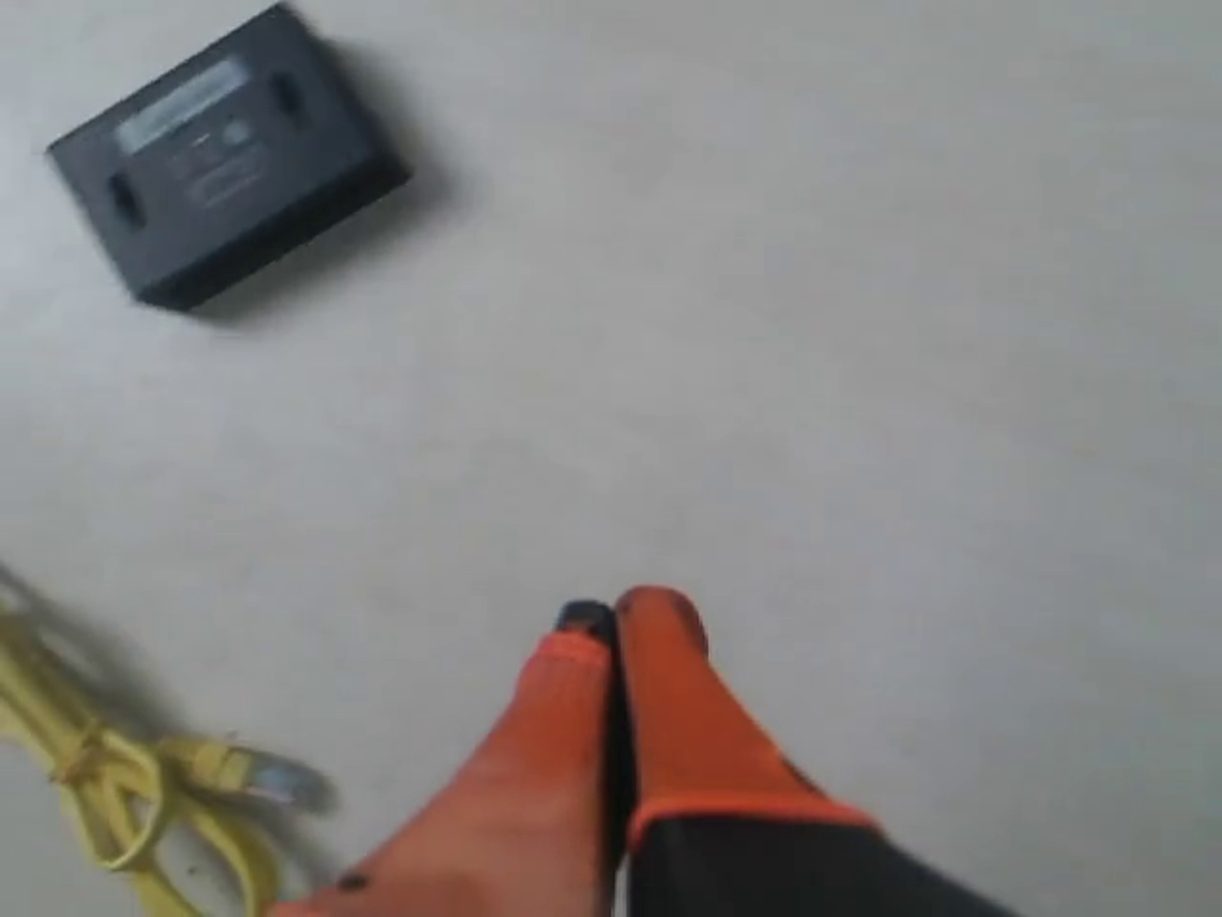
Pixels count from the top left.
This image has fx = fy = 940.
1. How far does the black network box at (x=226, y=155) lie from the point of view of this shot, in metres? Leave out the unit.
0.257
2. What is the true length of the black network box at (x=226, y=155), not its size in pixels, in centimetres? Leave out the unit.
8.0
